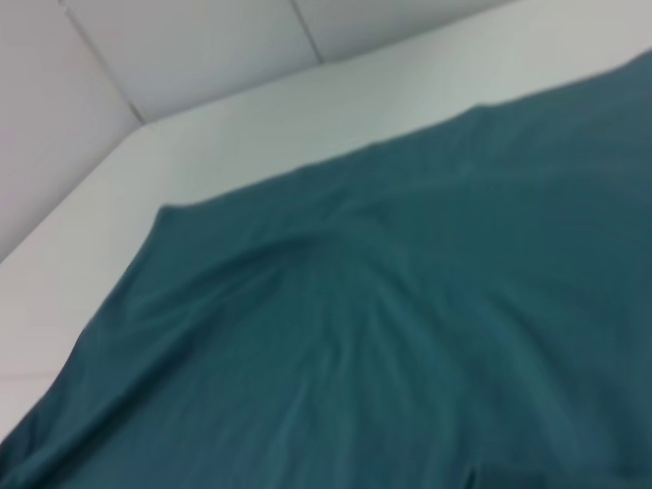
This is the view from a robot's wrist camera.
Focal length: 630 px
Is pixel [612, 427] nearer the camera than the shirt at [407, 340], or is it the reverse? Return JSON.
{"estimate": "pixel [612, 427]"}
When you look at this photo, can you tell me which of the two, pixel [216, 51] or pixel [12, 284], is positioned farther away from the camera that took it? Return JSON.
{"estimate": "pixel [216, 51]"}
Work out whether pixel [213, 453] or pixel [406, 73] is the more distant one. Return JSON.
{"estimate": "pixel [406, 73]"}
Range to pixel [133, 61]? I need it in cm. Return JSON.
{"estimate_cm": 103.4}
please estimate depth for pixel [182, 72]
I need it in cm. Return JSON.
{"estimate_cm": 101.6}
